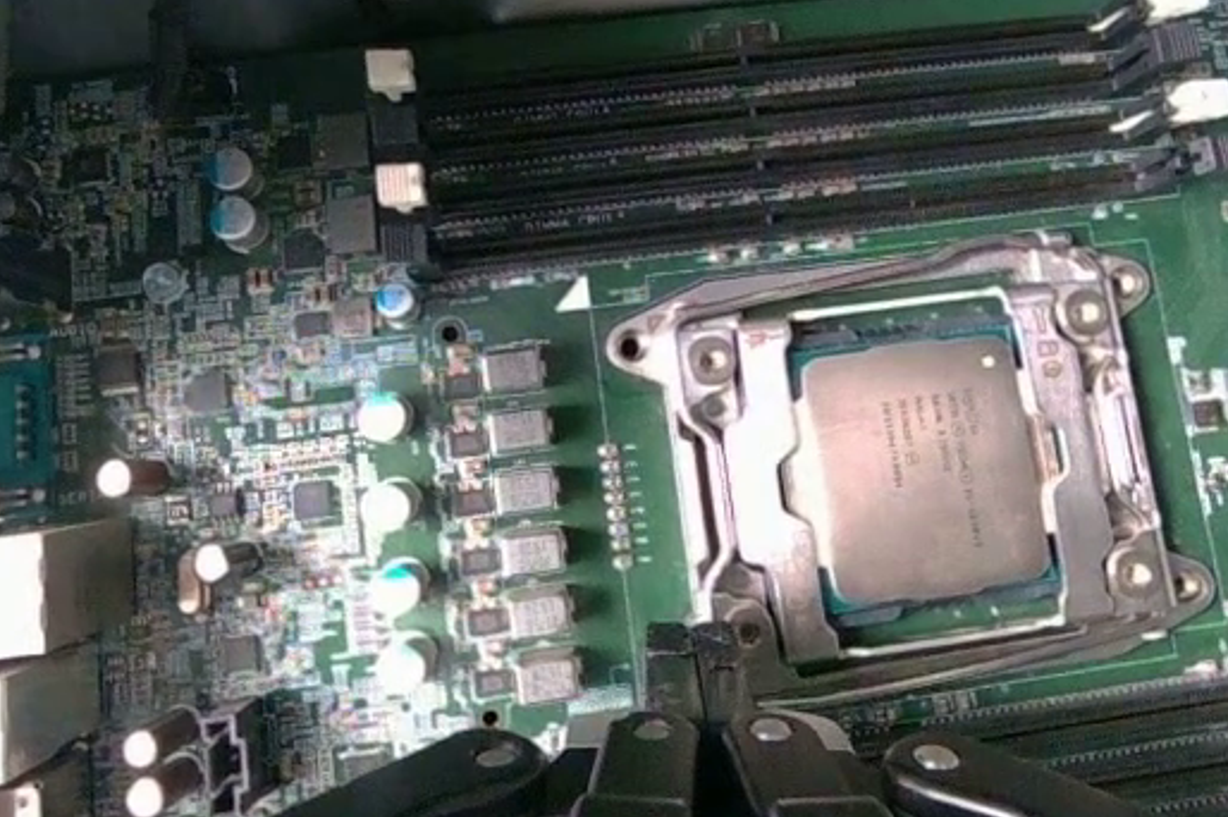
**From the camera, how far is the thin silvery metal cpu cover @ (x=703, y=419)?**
about 16.5 centimeters

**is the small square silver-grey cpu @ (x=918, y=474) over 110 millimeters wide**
no

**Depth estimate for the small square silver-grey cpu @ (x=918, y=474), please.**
about 16.3 centimeters

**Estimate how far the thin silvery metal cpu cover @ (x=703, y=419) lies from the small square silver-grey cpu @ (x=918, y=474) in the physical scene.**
about 3.8 centimeters

